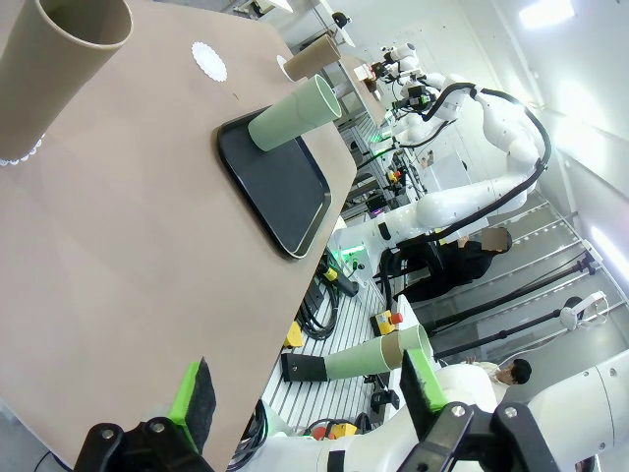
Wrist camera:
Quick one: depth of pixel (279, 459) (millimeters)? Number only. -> 454
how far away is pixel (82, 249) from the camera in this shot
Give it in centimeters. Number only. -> 27.6
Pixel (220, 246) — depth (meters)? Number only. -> 0.453
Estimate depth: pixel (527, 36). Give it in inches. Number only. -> 121.5
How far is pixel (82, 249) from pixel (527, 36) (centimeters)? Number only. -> 453.1
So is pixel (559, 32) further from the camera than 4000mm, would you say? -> No
